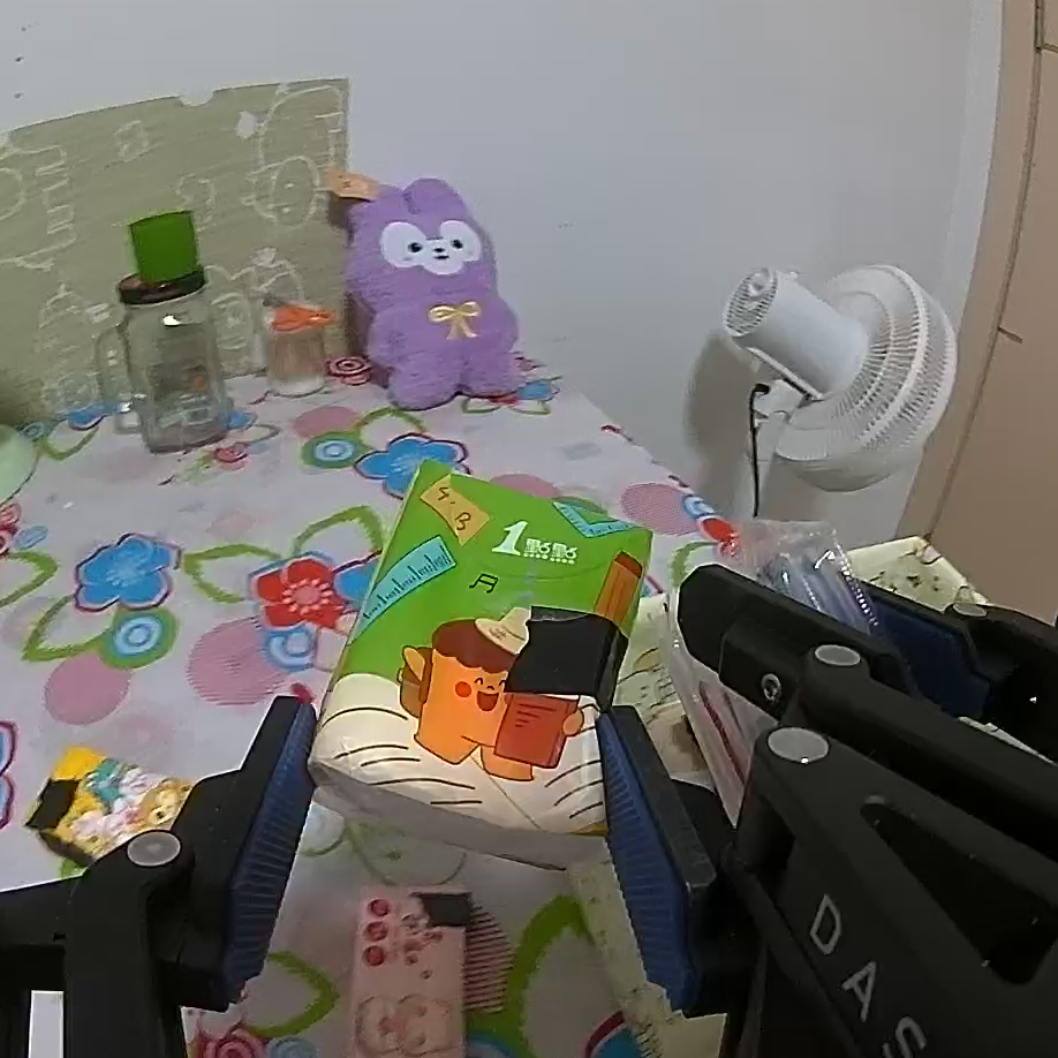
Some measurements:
If the purple plush bunny at (435, 293) were put where the pink pack at (413, 1007) is and the pink pack at (413, 1007) where the purple plush bunny at (435, 293) is, would the pink pack at (413, 1007) be moving toward the camera?
no
Sweeping the purple plush bunny at (435, 293) away from the small yellow packet at (107, 805) means moving it which way in the image, left or right?
right
Suppose the image is rotated so its left edge becomes the top edge. Would the small yellow packet at (107, 805) be above or below the pink pack at (413, 1007)?
above
If an editor dragged the two together until they overlapped, respecting occlusion by depth, which of the small yellow packet at (107, 805) or the green cartoon-printed tissue pack at (500, 649) would get covered?
the small yellow packet
If pixel size alone were used to judge real size, would that method underestimate or overestimate the small orange-capped jar at (297, 349) relative to the pink pack at (413, 1007)?
underestimate
